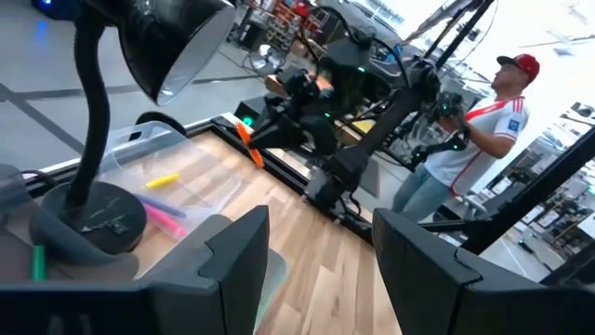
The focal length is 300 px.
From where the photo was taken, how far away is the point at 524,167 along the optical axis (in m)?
3.784

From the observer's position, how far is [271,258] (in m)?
0.444

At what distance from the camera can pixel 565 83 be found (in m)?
3.931

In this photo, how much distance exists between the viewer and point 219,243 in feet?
0.244

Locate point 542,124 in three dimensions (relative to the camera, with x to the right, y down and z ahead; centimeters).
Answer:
(335.5, -63.4, 411.4)

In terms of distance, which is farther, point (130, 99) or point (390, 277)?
point (130, 99)

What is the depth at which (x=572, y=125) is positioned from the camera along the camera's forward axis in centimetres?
400.4

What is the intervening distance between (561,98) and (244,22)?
5.179m

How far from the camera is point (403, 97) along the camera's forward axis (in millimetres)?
708

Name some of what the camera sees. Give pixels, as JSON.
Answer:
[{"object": "red cap", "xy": [527, 63]}]

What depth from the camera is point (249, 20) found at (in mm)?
5659

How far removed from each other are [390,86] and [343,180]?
0.315 meters

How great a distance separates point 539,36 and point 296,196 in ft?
15.768

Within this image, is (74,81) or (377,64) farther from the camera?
(74,81)

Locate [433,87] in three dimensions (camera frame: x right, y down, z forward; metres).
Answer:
(0.301, -0.187, 0.673)

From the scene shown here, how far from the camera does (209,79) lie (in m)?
3.854

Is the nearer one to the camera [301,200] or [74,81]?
[301,200]

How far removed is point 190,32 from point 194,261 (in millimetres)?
263
